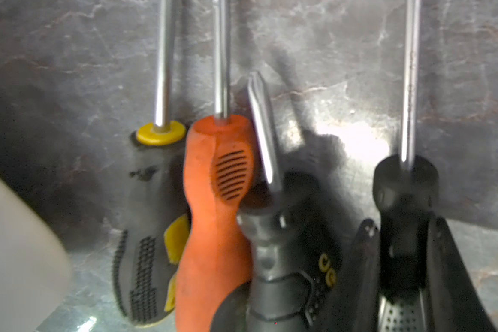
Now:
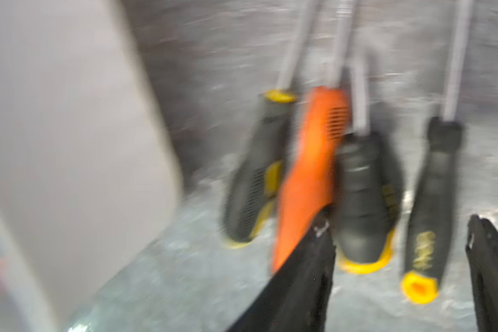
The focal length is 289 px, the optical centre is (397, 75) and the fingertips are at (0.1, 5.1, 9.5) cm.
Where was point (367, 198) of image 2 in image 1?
[287, 290]
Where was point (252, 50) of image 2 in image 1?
[121, 65]
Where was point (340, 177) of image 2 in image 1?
[251, 254]
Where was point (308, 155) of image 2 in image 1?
[202, 224]
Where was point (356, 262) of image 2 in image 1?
out of view
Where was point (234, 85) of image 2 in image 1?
[114, 114]
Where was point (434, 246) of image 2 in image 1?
out of view
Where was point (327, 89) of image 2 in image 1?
[215, 125]
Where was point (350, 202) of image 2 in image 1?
[264, 296]
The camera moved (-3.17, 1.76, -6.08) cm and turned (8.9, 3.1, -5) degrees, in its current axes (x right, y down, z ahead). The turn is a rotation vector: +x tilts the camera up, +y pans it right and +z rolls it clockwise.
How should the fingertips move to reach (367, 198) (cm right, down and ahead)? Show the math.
Match in image 1: (287, 290)
Lens distortion: small
Corrected for the turn = (287, 290) rotated by (-8.9, -3.1, 5) degrees = (227, 363)
Shift in y = 363 - 198 = 165 px
Pixels from centre = 363 - 75 = 288 px
Depth = (focal length × move down - pixels from centre × move ahead) / shift = (289 × 1.76 - 288 × (-6.08)) / 165 = (508.64 - (-1751.04)) / 165 = 2259.68 / 165 = 13.7 cm
Right of the camera ≈ -1.4 cm
Down from the camera ≈ 5.5 cm
From the fingertips = (right, down, depth) - fingertips = (-1.4, 5.5, 13.7) - (0.1, 5.1, 9.5) = (-1.5, 0.4, 4.2) cm
Between the fingers? no
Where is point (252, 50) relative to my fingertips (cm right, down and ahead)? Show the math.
Match in image 1: (121, 65)
Lens distortion: small
Corrected for the turn = (121, 65) rotated by (-8.9, -3.1, 5) degrees = (89, 85)
Shift in x = 89 - 252 = -163 px
Pixels from centre = 89 - 397 = -308 px
Depth = (focal length × move right - pixels from centre × move ahead) / shift = (289 × (-3.17) - (-308) × (-6.08)) / (-163) = (-916.13 - 1872.64) / (-163) = -2788.77 / (-163) = 17.1 cm
Right of the camera ≈ -8.6 cm
Down from the camera ≈ -1.3 cm
From the fingertips = (right, down, depth) - fingertips = (-8.6, -1.3, 17.1) - (0.1, 5.1, 9.5) = (-8.7, -6.4, 7.6) cm
Between the fingers? no
